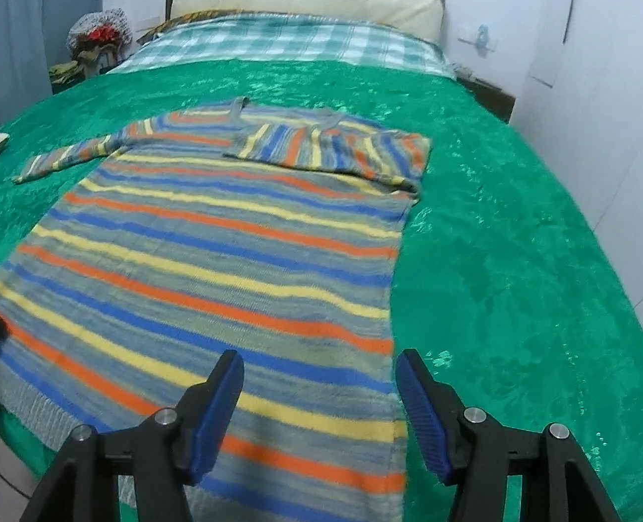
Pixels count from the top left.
How far away from the viewer does the spot at 471,76 sit? I need it in inches.
Answer: 56.1
Tell me how far into the scene the spot at 317,89 sits, measured from the camera. I need it in inches.
Answer: 23.1
Estimate depth: the spot at 292,118. I need it in inches.
Answer: 16.9
Is the spot at 321,293 in front of the spot at 421,401, as seen from the camera?
Answer: No
What's the camera's distance to the spot at 334,392? I need it in inches.
Answer: 5.9
From where this photo was taken, how far away is the spot at 384,139? I need it in inches.
Answer: 15.6
